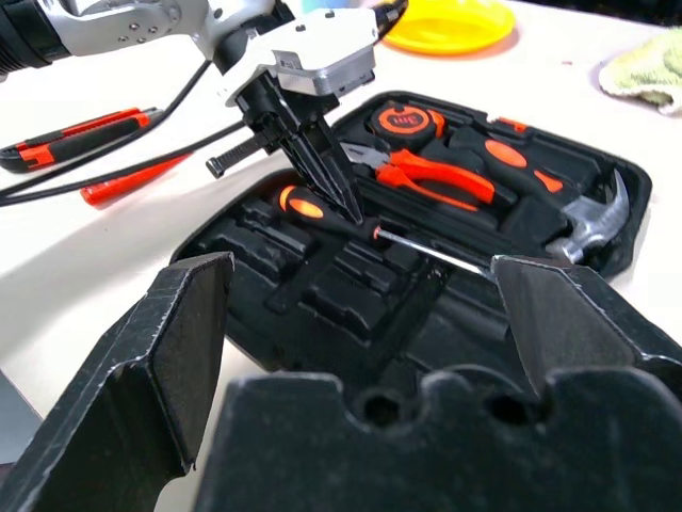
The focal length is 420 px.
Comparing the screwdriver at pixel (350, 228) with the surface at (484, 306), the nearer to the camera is the surface at (484, 306).
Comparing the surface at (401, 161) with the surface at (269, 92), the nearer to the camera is the surface at (269, 92).
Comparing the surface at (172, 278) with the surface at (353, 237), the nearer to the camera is the surface at (172, 278).
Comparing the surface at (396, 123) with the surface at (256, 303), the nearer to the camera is the surface at (256, 303).
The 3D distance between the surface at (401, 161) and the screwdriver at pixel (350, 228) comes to 3 in.
